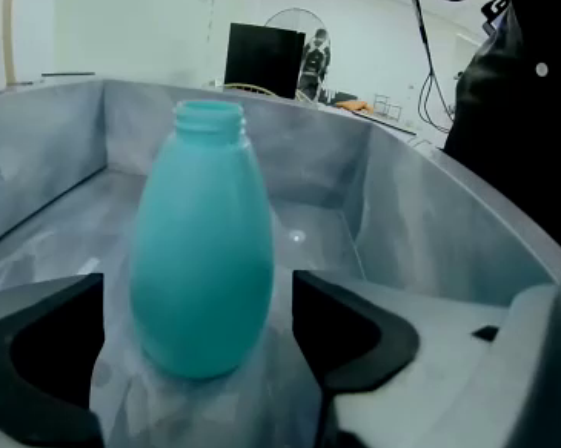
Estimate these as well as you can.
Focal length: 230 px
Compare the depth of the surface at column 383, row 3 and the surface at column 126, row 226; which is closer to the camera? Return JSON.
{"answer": "surface at column 126, row 226"}
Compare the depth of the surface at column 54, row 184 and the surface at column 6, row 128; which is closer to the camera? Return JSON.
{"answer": "surface at column 6, row 128"}
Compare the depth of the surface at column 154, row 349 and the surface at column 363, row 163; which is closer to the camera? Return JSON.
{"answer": "surface at column 154, row 349"}
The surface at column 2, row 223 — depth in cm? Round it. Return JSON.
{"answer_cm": 12}
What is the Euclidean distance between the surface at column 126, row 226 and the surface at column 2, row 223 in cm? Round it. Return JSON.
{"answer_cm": 13}
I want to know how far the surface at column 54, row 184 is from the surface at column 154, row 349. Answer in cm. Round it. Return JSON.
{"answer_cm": 22}
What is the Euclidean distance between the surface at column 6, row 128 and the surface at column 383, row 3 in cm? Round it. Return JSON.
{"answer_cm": 478}
